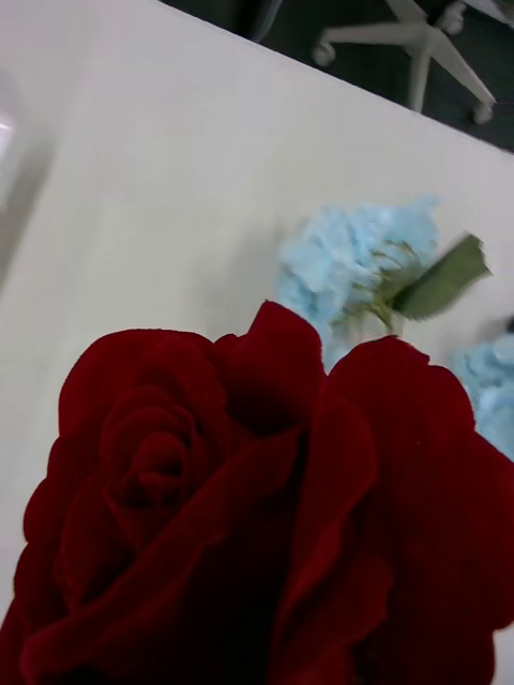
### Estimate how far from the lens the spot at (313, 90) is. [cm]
It's roughly 39.6 centimetres from the lens.

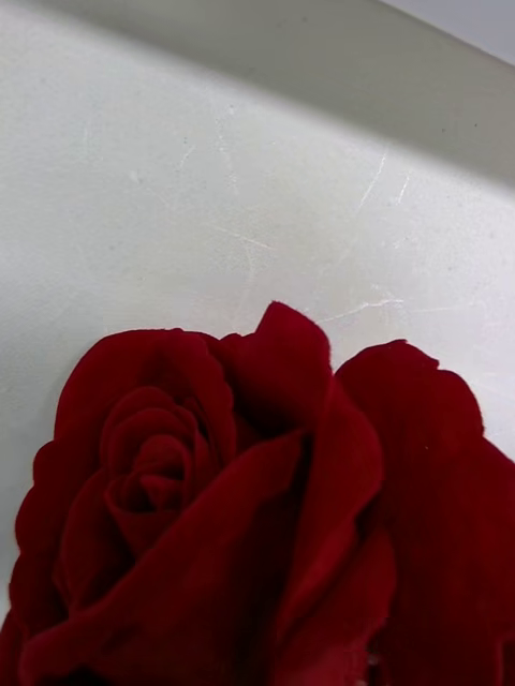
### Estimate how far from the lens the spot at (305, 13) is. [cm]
It's roughly 9.2 centimetres from the lens.

